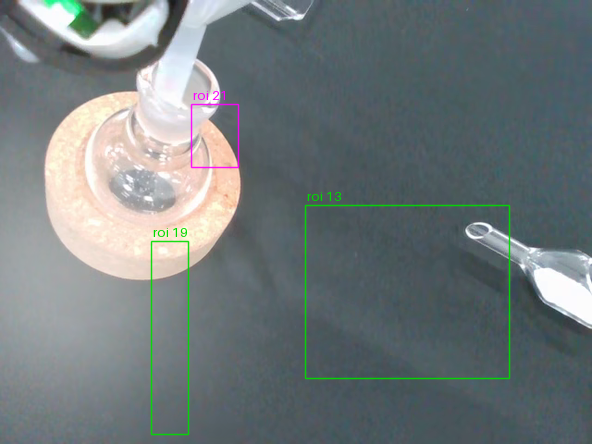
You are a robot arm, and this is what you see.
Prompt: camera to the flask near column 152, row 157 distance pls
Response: It's roughly 21.1 cm from the lens.

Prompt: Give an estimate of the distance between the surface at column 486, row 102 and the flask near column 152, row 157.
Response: roughly 25.7 cm

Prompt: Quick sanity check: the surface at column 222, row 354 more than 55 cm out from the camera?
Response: Nope.

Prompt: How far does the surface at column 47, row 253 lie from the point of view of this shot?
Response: Close to 23.8 cm.

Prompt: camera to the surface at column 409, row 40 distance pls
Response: Depth: 38.0 cm.

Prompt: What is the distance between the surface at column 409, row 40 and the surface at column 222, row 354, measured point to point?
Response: Somewhere around 24.8 cm.

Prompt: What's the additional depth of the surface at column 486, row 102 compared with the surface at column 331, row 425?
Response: 12.9 cm.

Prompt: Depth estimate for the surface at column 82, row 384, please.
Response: About 22.3 cm.

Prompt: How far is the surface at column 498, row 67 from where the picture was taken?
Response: Maybe 40.4 cm.

